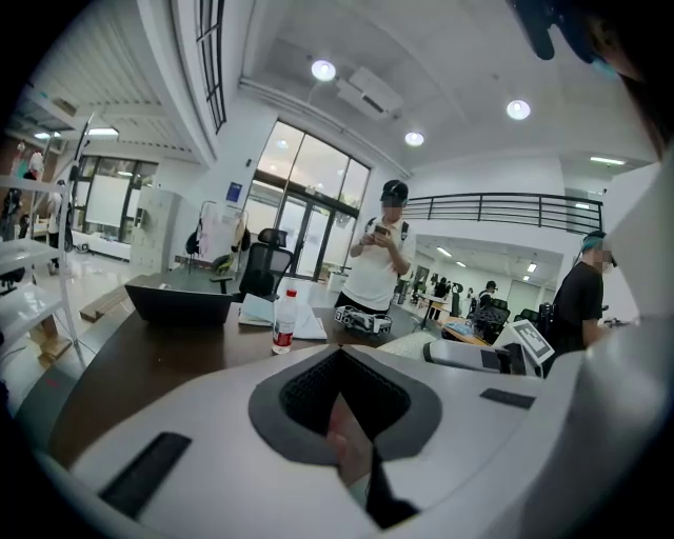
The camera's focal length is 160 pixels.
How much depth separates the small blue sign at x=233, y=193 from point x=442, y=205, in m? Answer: 0.96
